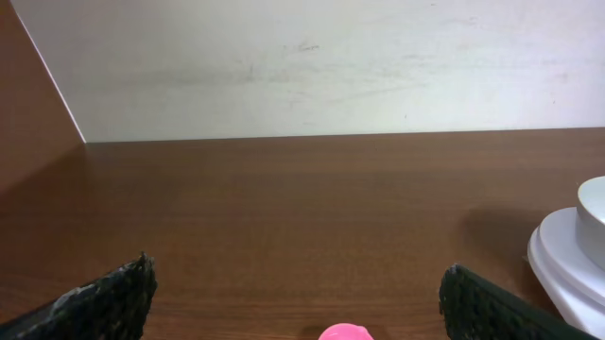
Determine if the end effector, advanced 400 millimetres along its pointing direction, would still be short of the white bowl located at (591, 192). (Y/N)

N

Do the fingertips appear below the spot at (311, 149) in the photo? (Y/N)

Y

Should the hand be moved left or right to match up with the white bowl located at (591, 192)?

right

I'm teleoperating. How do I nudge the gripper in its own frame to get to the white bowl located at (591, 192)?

right: 255 millimetres, down: 63 millimetres, forward: 162 millimetres

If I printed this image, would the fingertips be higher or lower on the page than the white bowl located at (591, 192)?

lower

